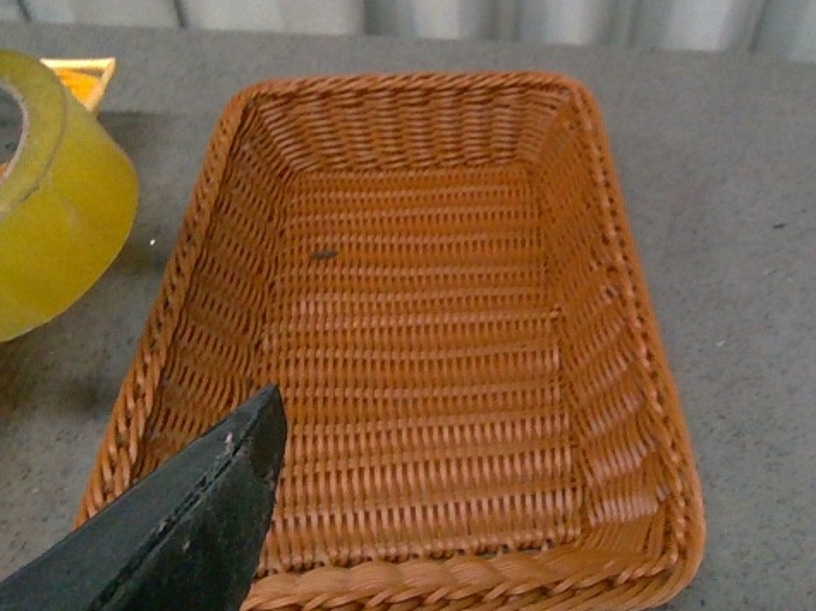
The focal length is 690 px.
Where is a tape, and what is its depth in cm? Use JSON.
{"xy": [42, 184], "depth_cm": 23.5}
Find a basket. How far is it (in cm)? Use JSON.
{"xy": [404, 253], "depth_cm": 43.0}
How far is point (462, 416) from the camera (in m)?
0.354
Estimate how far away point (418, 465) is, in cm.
33.6
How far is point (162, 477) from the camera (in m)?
0.078
